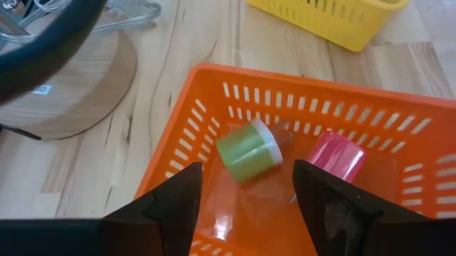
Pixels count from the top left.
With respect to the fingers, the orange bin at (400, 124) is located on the right.
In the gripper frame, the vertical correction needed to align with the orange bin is 15 millimetres up.
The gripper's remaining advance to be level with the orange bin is 24 millimetres.
